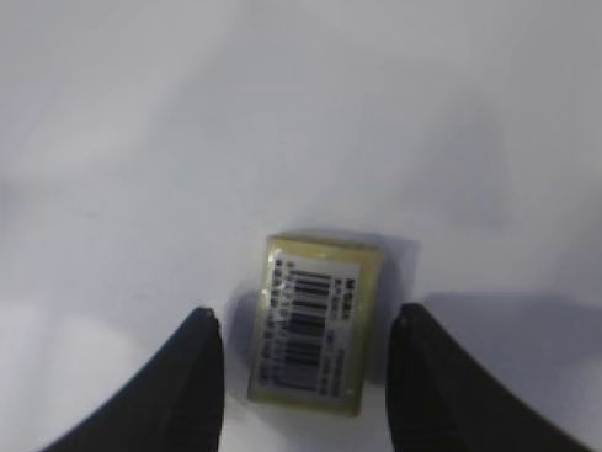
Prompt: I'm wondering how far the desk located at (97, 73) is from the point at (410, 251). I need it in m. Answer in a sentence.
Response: A string stretched from the point at (410, 251) to the desk located at (97, 73) would measure 0.075 meters.

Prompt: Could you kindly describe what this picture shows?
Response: A small yellowish block with a dark striped, barcode-like pattern sits on a pale surface between two black gripper fingers.

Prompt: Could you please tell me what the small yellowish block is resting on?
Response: The small yellowish block is resting on a plain whitish surface.

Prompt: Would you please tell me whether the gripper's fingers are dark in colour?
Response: Yes, the gripper's fingers are black.

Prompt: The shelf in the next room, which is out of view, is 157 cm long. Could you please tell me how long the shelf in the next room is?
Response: 157 cm

